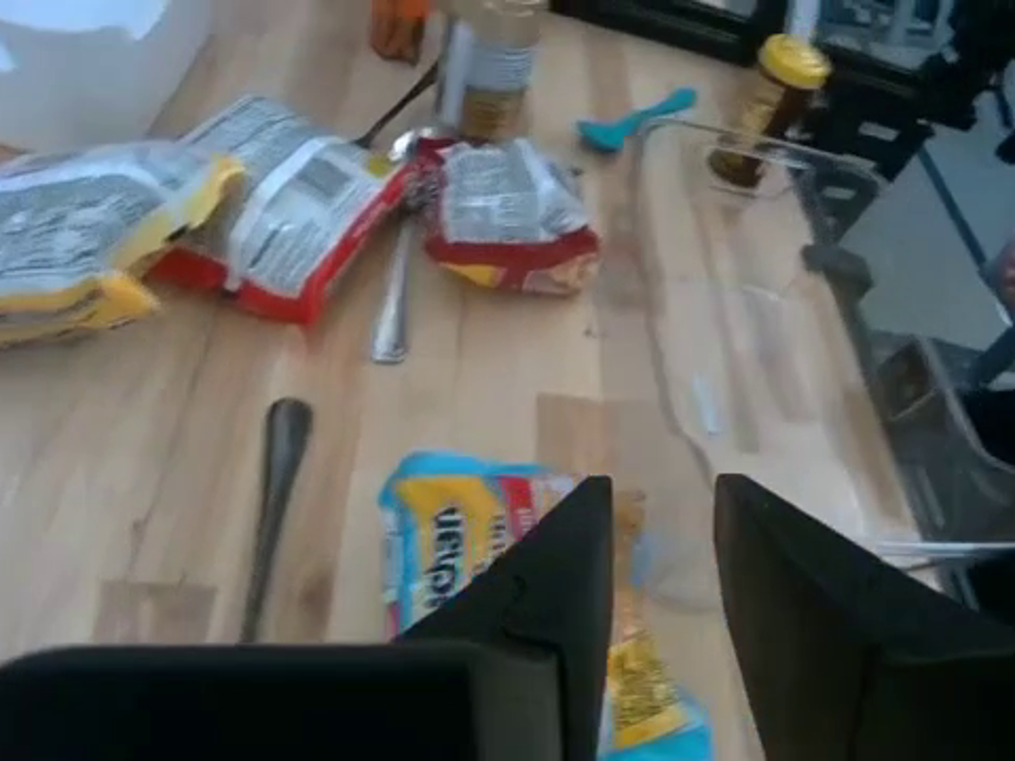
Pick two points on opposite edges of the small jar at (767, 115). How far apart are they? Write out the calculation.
Actual size ≈ 11.5 cm
Opposite edges: (733, 184), (804, 42)
Size in pixels = √((804 − 733)² + (184 − 42)²) = 159 px
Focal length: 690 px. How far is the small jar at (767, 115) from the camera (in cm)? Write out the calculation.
Distance = focal length × actual size / size in pixels = 690 × 11.5 / 159 = 49.9 cm
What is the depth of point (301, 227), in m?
0.34
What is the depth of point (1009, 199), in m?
2.70
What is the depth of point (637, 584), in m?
0.33
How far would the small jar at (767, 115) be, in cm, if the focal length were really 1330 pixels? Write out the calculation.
Distance = focal length × actual size / size in pixels = 1330 × 11.5 / 159 = 96.2 cm
